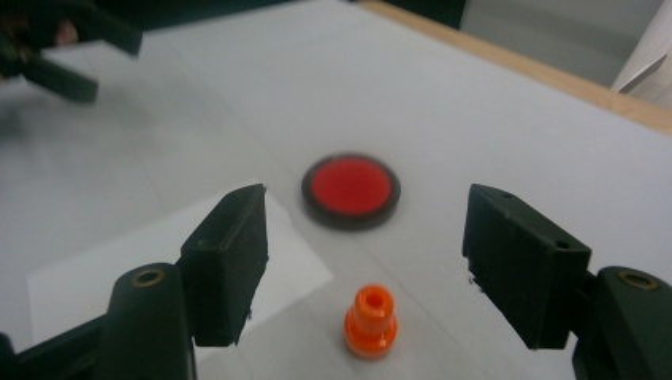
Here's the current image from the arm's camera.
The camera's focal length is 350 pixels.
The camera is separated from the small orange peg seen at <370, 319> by 0.151 m.
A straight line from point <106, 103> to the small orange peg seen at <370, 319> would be 0.340 m long.
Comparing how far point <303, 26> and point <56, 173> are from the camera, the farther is point <303, 26>.
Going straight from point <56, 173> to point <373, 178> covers 0.248 m.
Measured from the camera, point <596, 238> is 0.225 m away.
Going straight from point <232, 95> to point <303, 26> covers 0.202 m.
